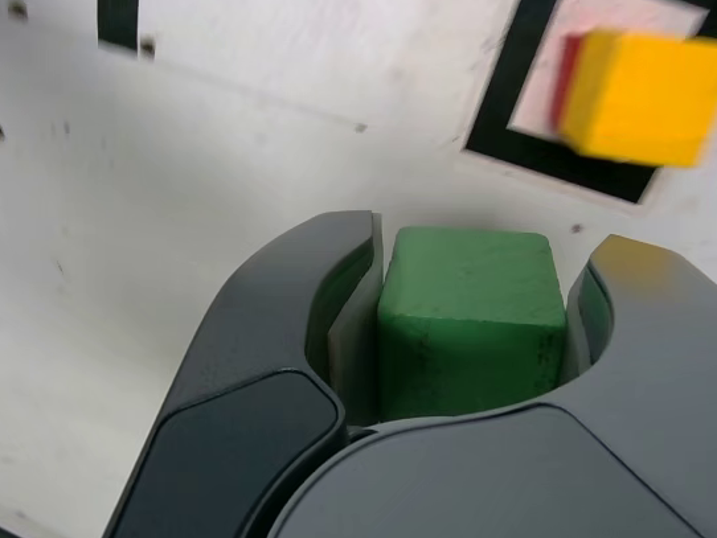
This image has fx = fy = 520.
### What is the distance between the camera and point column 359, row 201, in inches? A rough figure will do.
approximately 11 inches

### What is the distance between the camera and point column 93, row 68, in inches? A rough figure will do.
approximately 10 inches

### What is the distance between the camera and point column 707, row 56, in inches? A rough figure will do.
approximately 7 inches

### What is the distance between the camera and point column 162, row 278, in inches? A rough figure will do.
approximately 12 inches

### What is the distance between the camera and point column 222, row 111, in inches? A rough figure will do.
approximately 10 inches

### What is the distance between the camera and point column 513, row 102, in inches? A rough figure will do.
approximately 10 inches

